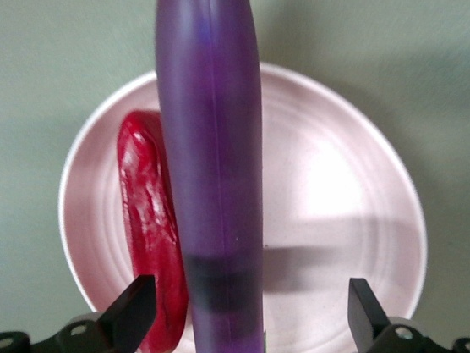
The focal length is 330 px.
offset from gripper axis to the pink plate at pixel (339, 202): Right by 1.8 inches / up by 1.8 inches.
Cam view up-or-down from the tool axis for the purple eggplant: Up.
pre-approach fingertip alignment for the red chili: Left by 2.0 inches / up by 1.3 inches.
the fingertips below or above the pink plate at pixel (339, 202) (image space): Below.
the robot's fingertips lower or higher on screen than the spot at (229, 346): Higher.
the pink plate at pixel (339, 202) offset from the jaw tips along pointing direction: 0.6 inches.
